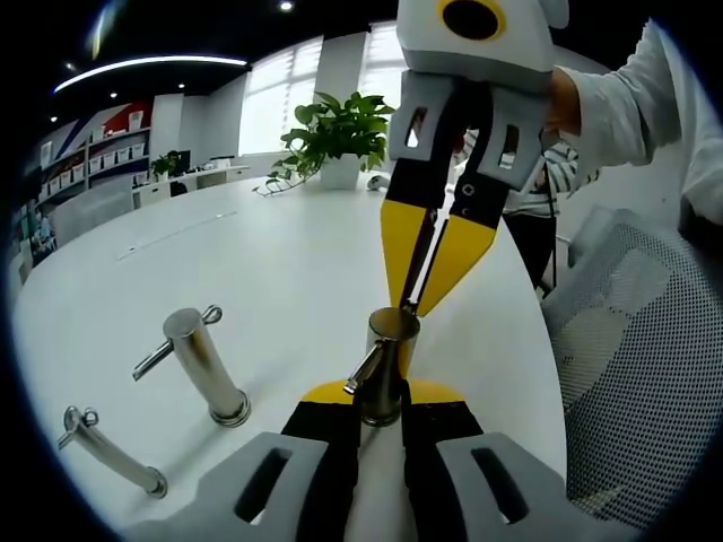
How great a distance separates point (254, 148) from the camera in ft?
10.284

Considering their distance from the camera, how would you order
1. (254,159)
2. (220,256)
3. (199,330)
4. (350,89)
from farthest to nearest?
(254,159) → (350,89) → (220,256) → (199,330)

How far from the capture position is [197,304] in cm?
17.4

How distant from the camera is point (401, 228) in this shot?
103mm

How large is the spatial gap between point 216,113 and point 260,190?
15.797ft

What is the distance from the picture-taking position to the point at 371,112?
671 millimetres

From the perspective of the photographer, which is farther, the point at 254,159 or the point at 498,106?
the point at 254,159

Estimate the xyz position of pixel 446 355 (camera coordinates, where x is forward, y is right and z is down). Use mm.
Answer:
(163, 51, 58)

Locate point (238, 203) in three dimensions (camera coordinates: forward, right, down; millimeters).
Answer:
(534, -365, -191)

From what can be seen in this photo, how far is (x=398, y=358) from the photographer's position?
3.46 inches

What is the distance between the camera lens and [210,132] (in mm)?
3373

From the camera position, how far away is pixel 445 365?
15.4cm

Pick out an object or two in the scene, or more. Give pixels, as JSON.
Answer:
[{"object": "cotter pin", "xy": [362, 370]}]

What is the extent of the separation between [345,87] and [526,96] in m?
3.031

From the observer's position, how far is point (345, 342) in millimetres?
166

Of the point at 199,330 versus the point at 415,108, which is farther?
the point at 415,108

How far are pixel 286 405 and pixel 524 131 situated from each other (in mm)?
187

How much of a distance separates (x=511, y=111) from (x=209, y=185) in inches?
150.61
